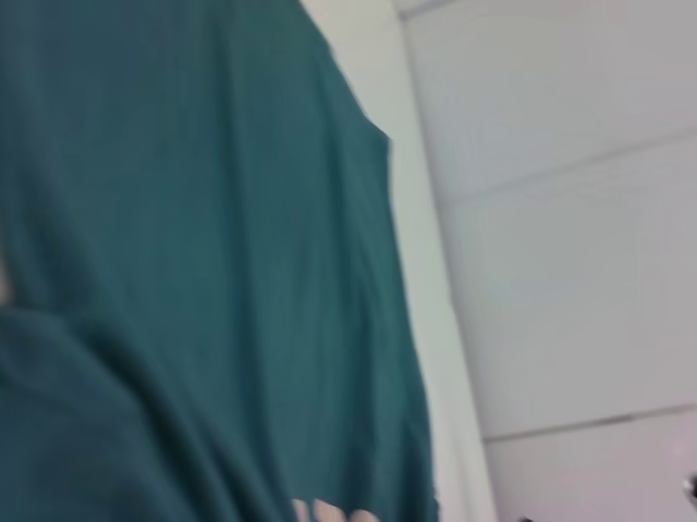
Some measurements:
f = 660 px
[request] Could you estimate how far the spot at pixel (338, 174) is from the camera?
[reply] 57.7 centimetres.
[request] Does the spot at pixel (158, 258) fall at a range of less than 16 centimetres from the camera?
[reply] No.
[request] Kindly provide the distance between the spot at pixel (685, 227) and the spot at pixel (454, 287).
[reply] 32.9 centimetres.
